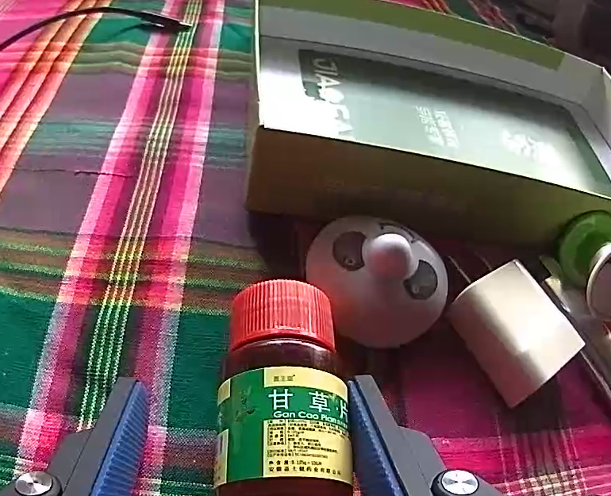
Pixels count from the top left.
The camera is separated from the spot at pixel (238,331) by 0.118 metres.
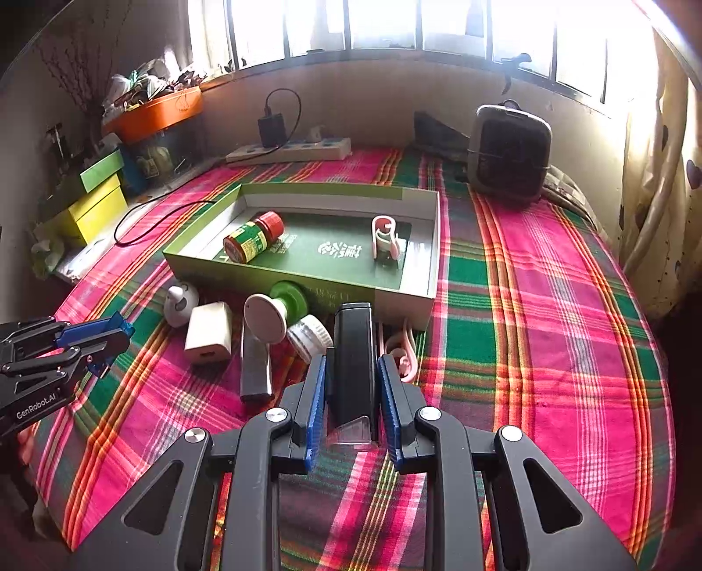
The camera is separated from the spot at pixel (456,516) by 0.040 metres.
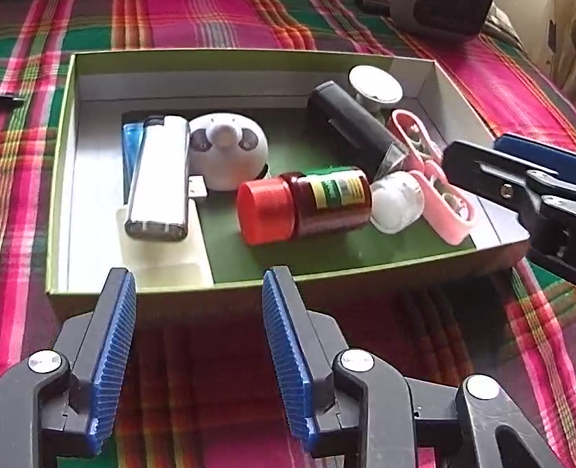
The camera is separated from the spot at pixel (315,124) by 0.253 metres.
